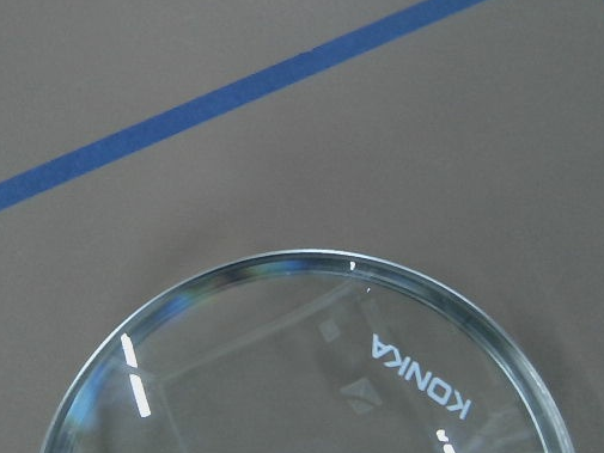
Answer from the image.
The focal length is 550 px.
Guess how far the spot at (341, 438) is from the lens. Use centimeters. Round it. Around 21 centimeters.
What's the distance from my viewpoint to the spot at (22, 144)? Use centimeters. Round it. About 21 centimeters from the camera.
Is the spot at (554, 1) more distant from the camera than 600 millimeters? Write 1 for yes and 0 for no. 0
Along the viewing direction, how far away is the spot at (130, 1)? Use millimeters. Looks like 221 millimeters.
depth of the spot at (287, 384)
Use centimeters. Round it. I'd say 21 centimeters.
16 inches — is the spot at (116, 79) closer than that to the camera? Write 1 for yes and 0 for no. 1
